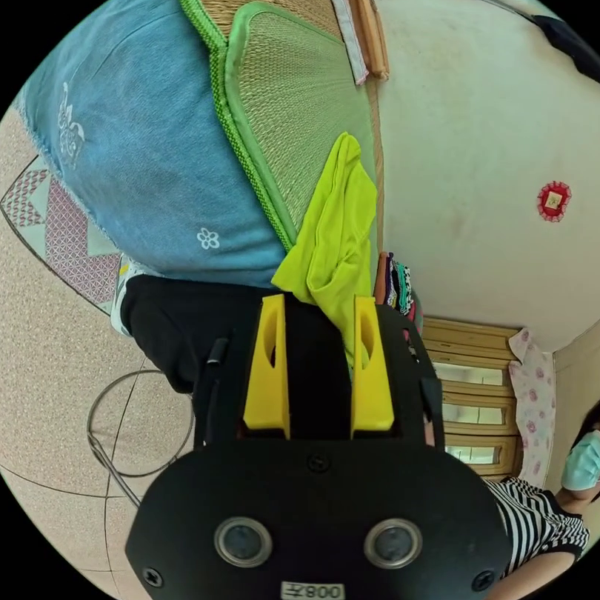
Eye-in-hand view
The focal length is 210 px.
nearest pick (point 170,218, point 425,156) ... point 170,218
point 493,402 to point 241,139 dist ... 4.32 m
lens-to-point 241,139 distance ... 0.21 m
